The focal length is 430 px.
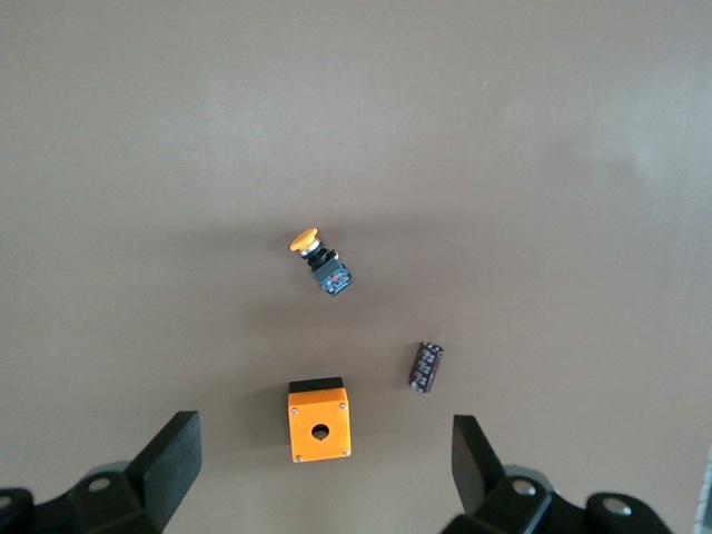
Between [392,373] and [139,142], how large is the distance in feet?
1.376

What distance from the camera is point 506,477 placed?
10.9cm

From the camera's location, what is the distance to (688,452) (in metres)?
0.700

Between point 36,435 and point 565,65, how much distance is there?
2.637 ft

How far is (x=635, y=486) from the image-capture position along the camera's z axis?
70.1cm

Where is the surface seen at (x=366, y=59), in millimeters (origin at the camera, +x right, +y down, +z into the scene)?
(9, -239, 490)

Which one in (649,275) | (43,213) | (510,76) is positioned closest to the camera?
(43,213)

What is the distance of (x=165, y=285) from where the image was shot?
1.691ft

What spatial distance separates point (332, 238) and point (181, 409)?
0.971 feet

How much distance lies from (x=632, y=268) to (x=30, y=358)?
795 millimetres

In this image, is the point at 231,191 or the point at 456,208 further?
the point at 456,208

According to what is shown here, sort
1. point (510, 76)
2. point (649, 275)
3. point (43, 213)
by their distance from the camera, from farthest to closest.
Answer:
point (649, 275)
point (510, 76)
point (43, 213)

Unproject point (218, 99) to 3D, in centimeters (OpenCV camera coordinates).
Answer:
(-15.6, -18.8, 47.7)

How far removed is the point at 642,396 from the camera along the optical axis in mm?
660

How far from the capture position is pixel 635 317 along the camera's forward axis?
625 mm

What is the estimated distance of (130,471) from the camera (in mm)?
112

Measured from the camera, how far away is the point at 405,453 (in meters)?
0.621

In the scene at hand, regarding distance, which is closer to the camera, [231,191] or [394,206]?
[231,191]

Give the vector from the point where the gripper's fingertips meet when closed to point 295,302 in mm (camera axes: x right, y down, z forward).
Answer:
(-69, -18, 381)

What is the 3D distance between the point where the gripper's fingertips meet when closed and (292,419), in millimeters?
378

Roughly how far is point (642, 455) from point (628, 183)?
44.3 cm

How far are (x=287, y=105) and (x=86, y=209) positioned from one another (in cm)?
25.7

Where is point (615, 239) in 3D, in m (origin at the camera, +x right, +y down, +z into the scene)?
(0.355, -0.040, 0.591)

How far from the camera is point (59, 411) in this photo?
1.745 ft

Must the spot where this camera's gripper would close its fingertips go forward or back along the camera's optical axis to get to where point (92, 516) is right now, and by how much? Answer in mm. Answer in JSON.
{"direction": "back", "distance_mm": 68}

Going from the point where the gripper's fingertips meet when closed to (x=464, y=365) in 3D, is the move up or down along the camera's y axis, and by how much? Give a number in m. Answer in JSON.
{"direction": "down", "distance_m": 0.075}

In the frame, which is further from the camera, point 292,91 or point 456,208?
point 456,208
